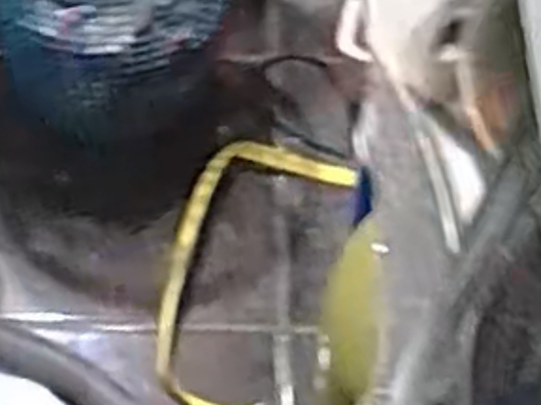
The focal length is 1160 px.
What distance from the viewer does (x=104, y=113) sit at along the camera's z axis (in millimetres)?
1128

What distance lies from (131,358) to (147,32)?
273mm

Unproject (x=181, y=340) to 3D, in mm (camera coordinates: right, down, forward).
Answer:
(-75, 117, 975)

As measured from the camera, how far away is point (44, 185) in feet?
3.53

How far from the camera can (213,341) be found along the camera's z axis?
3.195 feet

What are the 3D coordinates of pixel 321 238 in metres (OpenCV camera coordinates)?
(0.044, 0.032, 1.038)

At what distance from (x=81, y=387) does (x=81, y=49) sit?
0.28 m

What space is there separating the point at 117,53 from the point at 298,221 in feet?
0.74

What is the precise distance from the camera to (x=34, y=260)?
39.26 inches

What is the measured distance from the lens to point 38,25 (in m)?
0.94

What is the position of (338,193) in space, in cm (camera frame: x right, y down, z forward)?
(6.0, -0.8, 106.2)

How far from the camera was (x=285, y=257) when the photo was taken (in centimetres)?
103.3

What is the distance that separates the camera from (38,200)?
1.07 metres

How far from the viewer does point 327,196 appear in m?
1.06

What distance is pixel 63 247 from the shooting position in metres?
1.00
